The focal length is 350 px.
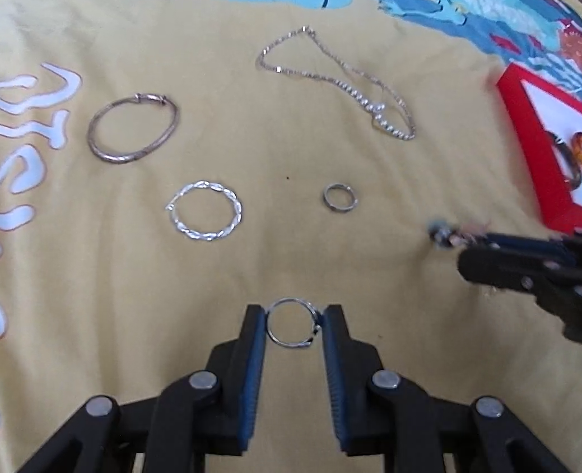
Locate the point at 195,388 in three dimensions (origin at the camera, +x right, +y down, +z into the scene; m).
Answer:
(-0.023, 0.037, 0.077)

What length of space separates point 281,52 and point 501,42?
0.400 metres

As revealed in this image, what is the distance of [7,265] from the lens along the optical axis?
0.144 m

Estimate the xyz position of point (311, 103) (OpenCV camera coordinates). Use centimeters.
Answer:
(1.6, -10.0, 24.7)

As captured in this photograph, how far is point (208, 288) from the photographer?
0.168 metres

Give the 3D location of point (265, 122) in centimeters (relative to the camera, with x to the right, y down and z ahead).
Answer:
(-1.8, -7.9, 23.1)

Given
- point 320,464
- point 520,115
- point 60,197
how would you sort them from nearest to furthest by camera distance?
point 320,464, point 60,197, point 520,115

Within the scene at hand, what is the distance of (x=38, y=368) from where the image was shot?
0.126 meters

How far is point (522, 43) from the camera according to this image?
0.427 metres

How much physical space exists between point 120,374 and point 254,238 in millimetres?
100

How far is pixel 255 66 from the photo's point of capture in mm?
260

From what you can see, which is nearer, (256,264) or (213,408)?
(213,408)

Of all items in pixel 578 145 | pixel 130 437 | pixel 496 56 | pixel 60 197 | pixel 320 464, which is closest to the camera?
pixel 130 437

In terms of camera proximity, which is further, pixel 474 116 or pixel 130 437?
pixel 474 116

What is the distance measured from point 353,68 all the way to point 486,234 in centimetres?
19.6

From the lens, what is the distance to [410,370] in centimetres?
16.3

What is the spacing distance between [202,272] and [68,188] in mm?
105

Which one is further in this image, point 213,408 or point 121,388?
point 121,388

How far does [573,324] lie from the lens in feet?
0.292

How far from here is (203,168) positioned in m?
0.206

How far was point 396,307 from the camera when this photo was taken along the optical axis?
180 millimetres

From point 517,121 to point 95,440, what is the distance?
38.7cm

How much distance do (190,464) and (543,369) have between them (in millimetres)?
224
